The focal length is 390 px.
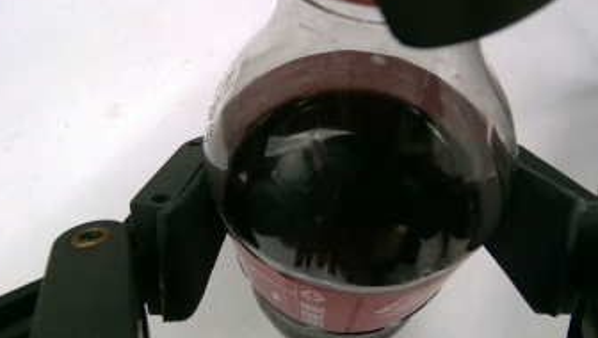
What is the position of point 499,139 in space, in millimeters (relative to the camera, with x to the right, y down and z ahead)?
(41, -6, 77)

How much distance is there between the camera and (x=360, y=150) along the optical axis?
0.067 meters

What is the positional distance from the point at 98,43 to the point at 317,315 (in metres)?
0.274

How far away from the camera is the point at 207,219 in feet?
0.301

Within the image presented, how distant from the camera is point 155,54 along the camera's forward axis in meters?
0.277

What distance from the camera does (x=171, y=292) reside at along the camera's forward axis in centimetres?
8.0

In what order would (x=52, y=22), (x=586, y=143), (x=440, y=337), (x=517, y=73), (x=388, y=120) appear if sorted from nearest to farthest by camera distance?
(x=388, y=120), (x=440, y=337), (x=586, y=143), (x=517, y=73), (x=52, y=22)

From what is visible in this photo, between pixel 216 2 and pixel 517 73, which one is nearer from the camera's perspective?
pixel 517 73

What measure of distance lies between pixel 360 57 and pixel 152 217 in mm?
50

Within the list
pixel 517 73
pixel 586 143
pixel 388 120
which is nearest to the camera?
pixel 388 120

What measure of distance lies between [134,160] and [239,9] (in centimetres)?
15.0

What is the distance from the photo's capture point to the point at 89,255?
68 millimetres

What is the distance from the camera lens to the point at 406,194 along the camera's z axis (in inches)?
2.68

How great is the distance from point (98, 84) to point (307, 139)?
0.790 ft

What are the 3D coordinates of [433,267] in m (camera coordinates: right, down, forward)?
(0.026, 0.019, 0.074)

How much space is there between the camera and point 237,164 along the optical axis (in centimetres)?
7.6

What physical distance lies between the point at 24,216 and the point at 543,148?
30.2 cm

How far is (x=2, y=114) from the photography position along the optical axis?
0.249 m

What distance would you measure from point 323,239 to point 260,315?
0.424 ft

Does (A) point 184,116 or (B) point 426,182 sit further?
(A) point 184,116

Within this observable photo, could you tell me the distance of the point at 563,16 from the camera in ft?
0.995

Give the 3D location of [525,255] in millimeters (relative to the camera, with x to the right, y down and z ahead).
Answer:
(52, 20, 86)
